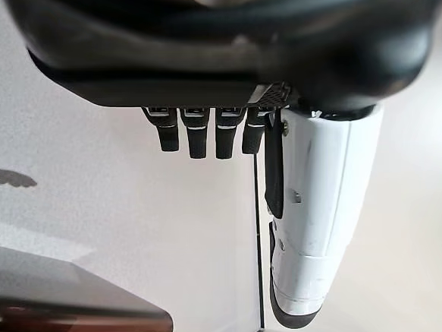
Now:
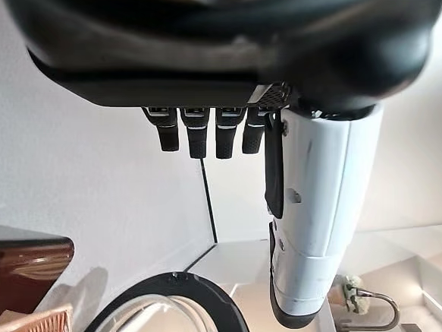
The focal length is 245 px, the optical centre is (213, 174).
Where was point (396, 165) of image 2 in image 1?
out of view
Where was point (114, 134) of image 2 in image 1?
[190, 194]
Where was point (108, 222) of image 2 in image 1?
[170, 282]
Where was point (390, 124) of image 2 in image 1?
out of view
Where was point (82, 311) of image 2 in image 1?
out of view
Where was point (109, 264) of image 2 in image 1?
hidden
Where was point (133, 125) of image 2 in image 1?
[206, 187]
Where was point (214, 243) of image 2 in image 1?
[260, 328]
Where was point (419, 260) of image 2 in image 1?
out of view
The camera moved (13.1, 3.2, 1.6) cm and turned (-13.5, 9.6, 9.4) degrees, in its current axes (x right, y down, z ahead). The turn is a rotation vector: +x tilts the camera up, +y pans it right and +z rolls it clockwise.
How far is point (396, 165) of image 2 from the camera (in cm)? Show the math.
Same point in image 1: out of view, so can't triangulate
Estimated depth ≈ 128.4 cm
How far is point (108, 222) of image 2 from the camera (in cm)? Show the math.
Same point in image 1: (170, 282)
Lens distortion: small
Without the rotation = (170, 282) rotated by (13.5, -9.6, -9.4) degrees = (144, 230)
Shift in x = 144 - 108 = 36 px
Pixels from centre = 144 - 213 = -69 px
Depth = (focal length * move right - pixels from centre * move ahead) / shift = (245 * 13.1 - (-69) * 1.6) / 36 = (3209.5 - (-110.4)) / 36 = 3319.9 / 36 = 92.2 cm
